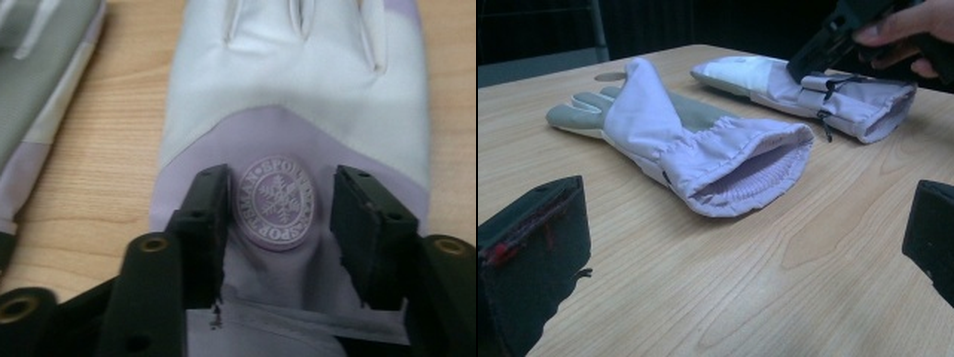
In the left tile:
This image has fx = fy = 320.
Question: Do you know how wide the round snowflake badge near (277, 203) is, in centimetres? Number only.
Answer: 2.3

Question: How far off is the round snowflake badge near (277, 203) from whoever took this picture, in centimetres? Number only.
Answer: 9.5

